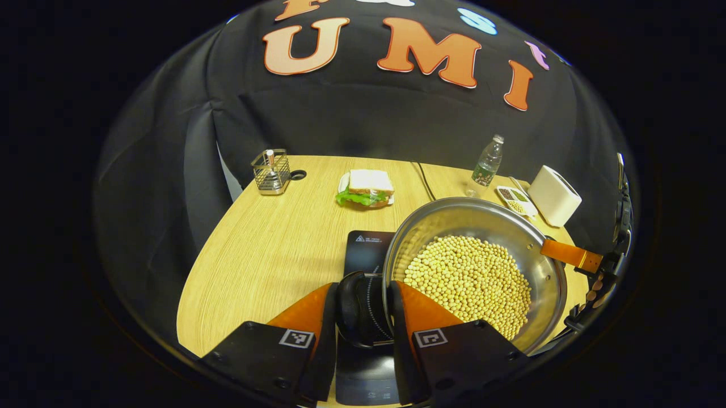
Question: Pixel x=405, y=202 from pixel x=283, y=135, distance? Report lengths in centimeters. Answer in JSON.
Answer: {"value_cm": 54.0}

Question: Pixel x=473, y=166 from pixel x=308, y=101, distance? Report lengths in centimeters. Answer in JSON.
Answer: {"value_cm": 73.5}

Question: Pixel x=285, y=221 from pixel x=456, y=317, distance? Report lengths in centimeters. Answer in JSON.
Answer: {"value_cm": 39.0}

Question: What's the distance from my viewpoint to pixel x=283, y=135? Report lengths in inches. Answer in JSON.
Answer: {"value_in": 24.1}

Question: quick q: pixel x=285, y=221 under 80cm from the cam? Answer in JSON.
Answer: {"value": true}

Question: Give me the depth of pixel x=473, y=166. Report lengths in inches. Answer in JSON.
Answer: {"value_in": 27.0}

